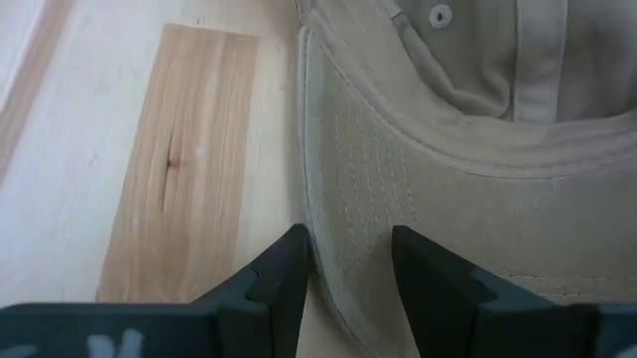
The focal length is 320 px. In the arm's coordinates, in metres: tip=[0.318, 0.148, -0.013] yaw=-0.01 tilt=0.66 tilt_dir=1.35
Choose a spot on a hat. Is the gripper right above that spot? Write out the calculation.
Hat: pixel (468, 95)
Spot straight below the gripper: (350, 235)
Error right in the image ≈ 0.043 m
Error up in the image ≈ 0.050 m
Image right, in the arm's axes = (cos(yaw), sin(yaw)) = (cos(-0.01), sin(-0.01)) = (1.000, -0.010)
Image up, in the arm's axes = (-sin(yaw), cos(yaw)) = (0.010, 1.000)
Move = error right × image right + error up × image up = 0.043 × (1.000, -0.010) + 0.050 × (0.010, 1.000) = (0.043, 0.050) m
Goal = tip + move = (0.318, 0.148) + (0.043, 0.050) = (0.361, 0.198) m
Distance to move = √(0.043² + 0.050²) = 0.066 m
Lined up (within 0.02 m)? 0.066 ≥ 0.02, so no
